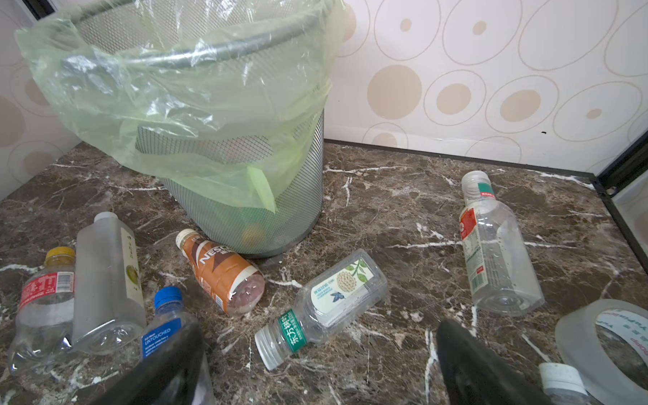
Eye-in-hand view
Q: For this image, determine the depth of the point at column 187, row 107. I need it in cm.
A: About 15.3 cm
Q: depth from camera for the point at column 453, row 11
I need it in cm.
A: About 36.8 cm
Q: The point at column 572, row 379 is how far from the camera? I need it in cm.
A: About 23.8 cm
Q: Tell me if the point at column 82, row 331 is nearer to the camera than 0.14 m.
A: Nope
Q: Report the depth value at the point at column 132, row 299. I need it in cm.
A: About 30.5 cm
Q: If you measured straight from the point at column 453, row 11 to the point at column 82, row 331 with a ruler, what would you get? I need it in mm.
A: About 632 mm
